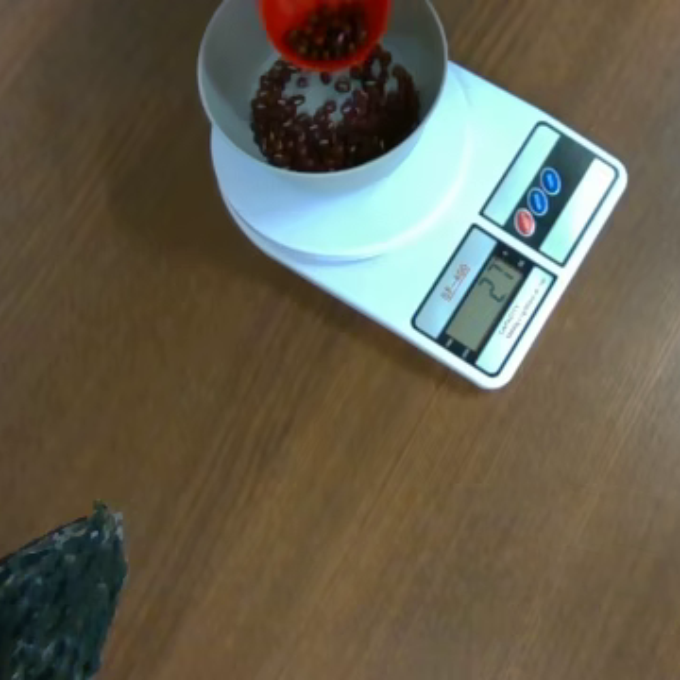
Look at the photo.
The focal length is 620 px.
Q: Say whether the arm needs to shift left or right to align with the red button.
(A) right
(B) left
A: (A) right
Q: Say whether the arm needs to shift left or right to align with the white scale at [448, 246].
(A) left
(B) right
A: (B) right
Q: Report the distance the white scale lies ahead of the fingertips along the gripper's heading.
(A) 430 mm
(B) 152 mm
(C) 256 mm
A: (C) 256 mm
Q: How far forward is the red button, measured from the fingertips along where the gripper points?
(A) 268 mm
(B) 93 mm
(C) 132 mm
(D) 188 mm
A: (A) 268 mm
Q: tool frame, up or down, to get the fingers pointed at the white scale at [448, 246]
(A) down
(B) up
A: (A) down
